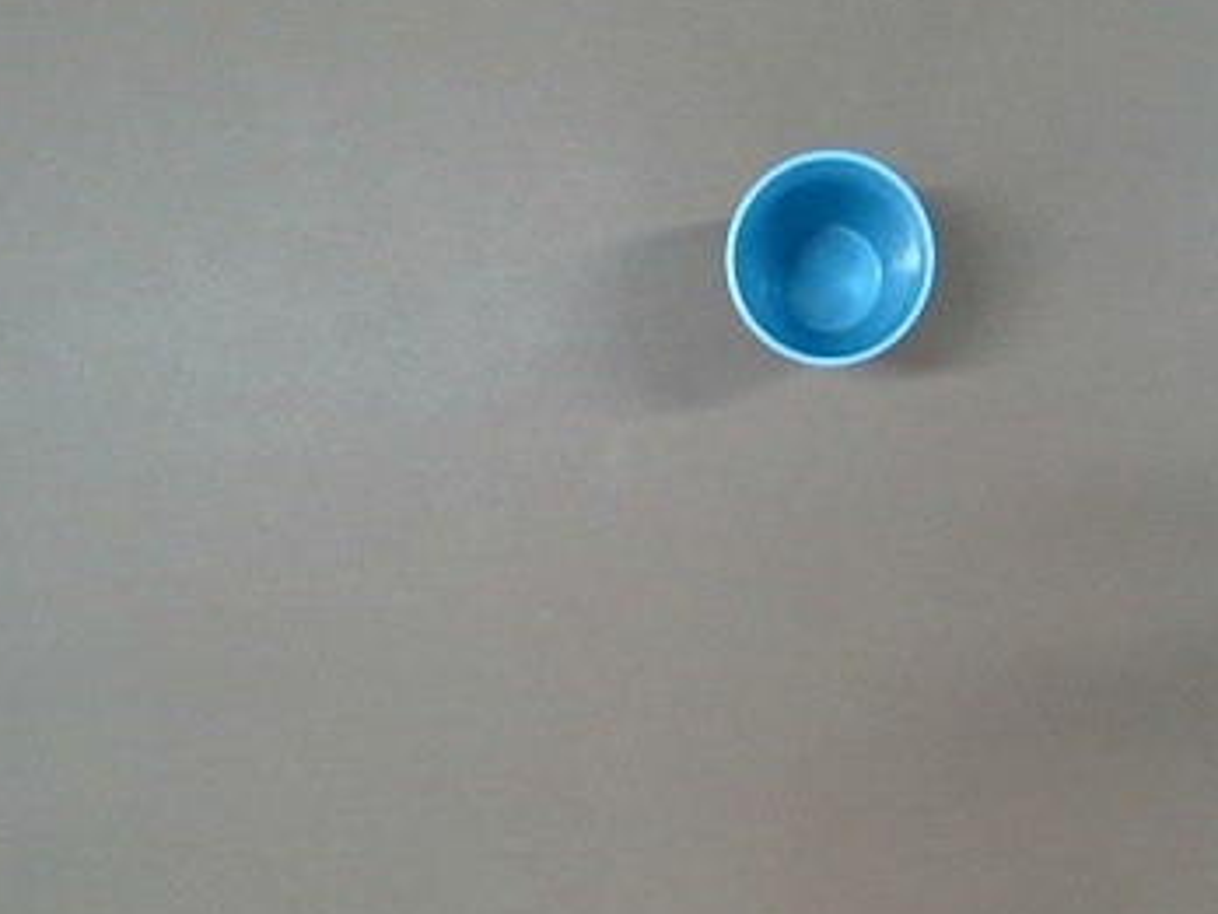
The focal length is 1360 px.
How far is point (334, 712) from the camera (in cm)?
63.5
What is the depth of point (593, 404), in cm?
61.2
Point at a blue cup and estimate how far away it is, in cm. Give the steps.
Location: (834, 260)
Edges: (757, 183), (906, 332)
Span in pixels = sqrt((906 - 757)^2 + (332 - 183)^2) = 211 px
Actual span: about 8.2 cm
Depth = focal length * actual span / span in pixels = 1360 * 8.2 / 211 = 52.9 cm
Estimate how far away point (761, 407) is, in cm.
61.2
